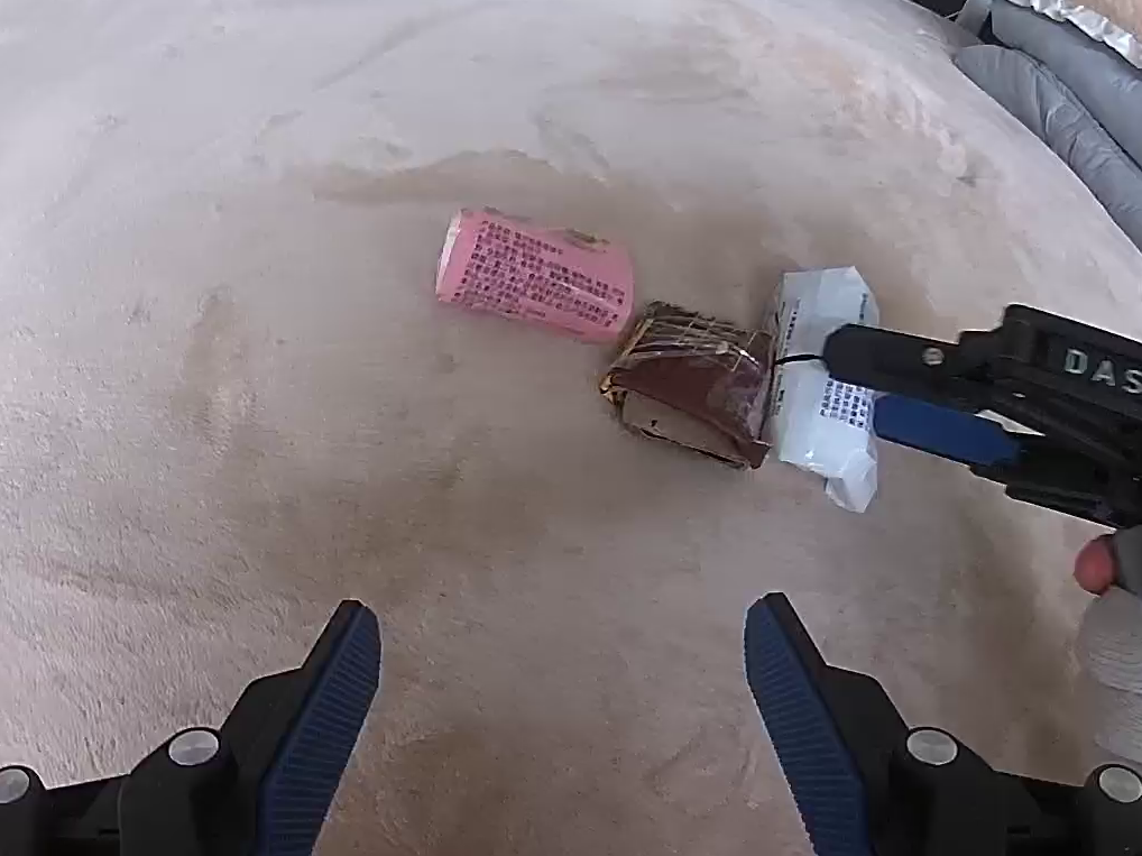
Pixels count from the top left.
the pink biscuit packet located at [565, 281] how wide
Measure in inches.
about 1.2 in
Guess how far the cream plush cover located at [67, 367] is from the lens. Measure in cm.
about 16.7 cm
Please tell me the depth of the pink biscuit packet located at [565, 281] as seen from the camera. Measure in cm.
about 21.8 cm
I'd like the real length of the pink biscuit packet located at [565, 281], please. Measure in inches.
about 2.5 in
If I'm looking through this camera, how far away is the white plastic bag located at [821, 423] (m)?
about 0.220 m
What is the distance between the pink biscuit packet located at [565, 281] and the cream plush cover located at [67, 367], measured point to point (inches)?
about 6.3 in
